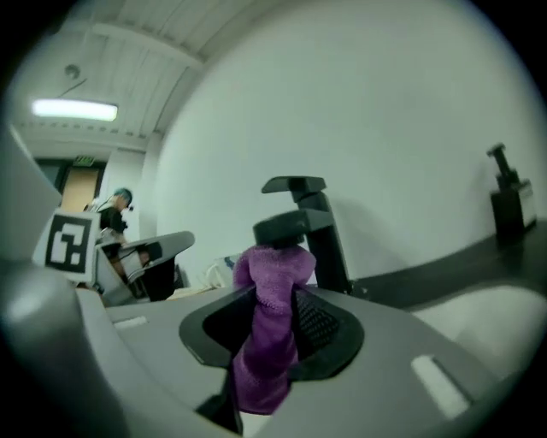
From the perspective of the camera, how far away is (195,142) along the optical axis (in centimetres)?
56.9

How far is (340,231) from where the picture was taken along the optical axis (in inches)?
8.29

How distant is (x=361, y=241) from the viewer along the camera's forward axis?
0.625 feet

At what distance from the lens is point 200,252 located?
0.488m

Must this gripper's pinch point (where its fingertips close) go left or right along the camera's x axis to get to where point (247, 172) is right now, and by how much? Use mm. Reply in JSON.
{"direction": "left", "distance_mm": 68}

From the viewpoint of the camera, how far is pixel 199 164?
51.2 cm

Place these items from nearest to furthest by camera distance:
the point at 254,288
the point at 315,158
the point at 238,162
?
the point at 254,288
the point at 315,158
the point at 238,162

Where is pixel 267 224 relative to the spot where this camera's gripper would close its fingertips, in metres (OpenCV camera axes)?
(0.002, -0.049, -0.030)

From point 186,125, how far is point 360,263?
1200mm

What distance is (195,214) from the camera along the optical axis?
51.6 cm

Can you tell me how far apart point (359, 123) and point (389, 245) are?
8.75 inches

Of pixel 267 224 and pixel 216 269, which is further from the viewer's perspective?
pixel 216 269

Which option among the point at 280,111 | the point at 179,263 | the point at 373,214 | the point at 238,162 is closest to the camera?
the point at 373,214

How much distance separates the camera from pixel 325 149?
22.3 centimetres

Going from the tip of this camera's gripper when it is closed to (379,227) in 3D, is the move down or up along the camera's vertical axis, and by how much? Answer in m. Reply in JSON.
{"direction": "up", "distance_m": 0.038}

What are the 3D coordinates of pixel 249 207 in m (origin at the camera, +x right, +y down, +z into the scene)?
(-0.064, -0.028, 0.332)

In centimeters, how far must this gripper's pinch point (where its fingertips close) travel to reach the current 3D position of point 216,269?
24.0

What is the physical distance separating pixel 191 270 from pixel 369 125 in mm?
814

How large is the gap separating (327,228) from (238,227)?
0.262m

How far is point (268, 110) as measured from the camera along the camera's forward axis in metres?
0.298

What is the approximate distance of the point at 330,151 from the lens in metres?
0.217

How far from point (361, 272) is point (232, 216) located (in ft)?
1.123

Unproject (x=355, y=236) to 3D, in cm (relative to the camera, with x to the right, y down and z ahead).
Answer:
(13.8, 3.1, 19.6)

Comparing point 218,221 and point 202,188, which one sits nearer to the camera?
point 218,221

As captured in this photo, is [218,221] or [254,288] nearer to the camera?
[254,288]

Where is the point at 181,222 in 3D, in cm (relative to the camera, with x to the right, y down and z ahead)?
(-50.3, 2.6, 61.0)

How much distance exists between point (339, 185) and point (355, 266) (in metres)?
0.145
